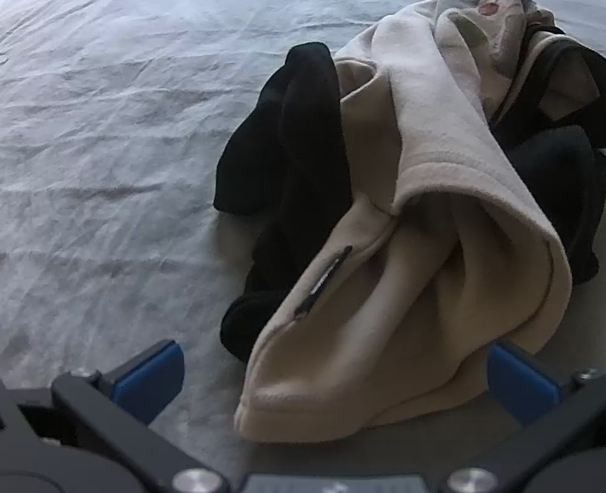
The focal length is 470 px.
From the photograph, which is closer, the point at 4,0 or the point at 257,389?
the point at 257,389

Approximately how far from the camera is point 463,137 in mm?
176

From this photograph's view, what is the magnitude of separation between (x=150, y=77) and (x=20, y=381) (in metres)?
0.284

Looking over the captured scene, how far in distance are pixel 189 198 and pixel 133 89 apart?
0.164 m

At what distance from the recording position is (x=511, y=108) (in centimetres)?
25.6

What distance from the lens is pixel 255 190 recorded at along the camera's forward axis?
256 mm

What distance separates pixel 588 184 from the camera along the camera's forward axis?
7.62 inches

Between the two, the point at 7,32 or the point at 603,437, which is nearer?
the point at 603,437

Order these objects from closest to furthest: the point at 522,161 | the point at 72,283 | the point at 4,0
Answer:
the point at 522,161, the point at 72,283, the point at 4,0

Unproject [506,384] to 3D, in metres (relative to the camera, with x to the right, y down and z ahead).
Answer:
(0.056, 0.039, 0.120)

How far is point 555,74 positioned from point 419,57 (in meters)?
0.104

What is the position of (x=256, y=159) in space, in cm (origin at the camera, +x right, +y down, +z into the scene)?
(-2.6, -4.7, 25.1)

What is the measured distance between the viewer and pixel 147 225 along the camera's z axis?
10.72 inches

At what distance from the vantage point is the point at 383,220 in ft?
0.690

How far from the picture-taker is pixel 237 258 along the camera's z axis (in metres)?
0.250

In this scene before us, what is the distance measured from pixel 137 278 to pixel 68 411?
174 millimetres

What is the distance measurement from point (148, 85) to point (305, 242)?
0.827 ft

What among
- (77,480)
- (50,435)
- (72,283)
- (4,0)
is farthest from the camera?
(4,0)

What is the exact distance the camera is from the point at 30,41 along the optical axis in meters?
0.511

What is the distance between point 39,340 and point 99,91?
0.831 feet

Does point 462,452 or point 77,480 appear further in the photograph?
point 462,452

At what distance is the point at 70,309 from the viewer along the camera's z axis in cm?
23.9

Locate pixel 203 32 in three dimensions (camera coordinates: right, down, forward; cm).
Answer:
(-10.3, -21.5, 43.7)
